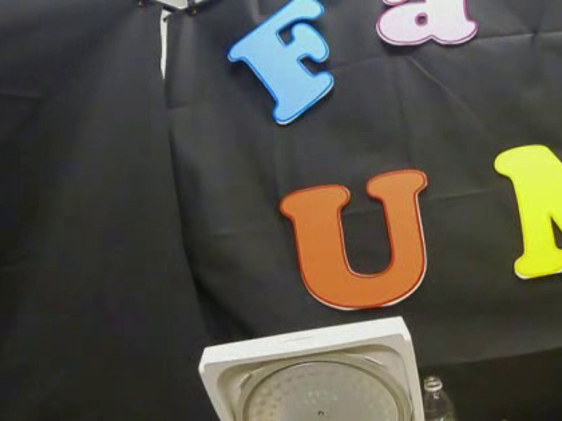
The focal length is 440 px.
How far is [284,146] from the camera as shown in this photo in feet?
3.104

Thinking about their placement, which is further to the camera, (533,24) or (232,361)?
(533,24)

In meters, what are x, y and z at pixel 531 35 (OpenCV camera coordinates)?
(0.503, -0.449, 0.731)

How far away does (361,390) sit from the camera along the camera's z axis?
1.320 feet

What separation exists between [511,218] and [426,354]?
0.342 meters

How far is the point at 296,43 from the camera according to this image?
95.6cm

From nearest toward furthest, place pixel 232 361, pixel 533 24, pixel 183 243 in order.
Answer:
pixel 232 361
pixel 533 24
pixel 183 243

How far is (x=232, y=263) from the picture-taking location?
3.105 ft

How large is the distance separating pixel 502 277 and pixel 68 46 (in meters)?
1.062

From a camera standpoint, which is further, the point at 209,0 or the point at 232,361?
the point at 209,0

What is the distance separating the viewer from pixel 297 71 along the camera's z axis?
37.34 inches

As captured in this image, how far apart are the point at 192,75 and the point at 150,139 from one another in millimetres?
227

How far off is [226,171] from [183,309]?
0.360 m

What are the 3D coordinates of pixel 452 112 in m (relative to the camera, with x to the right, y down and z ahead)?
(0.338, -0.233, 0.797)

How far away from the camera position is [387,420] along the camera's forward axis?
40.5 centimetres

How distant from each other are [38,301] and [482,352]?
83.4cm

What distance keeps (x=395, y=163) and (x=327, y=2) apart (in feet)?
1.694

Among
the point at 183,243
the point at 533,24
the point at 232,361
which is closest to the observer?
the point at 232,361

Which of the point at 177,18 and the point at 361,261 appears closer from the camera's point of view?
the point at 361,261

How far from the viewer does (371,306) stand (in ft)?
2.653

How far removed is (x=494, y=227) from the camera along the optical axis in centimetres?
72.4

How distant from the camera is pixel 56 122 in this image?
0.776m

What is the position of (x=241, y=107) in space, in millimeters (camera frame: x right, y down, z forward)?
(-103, -276, 996)
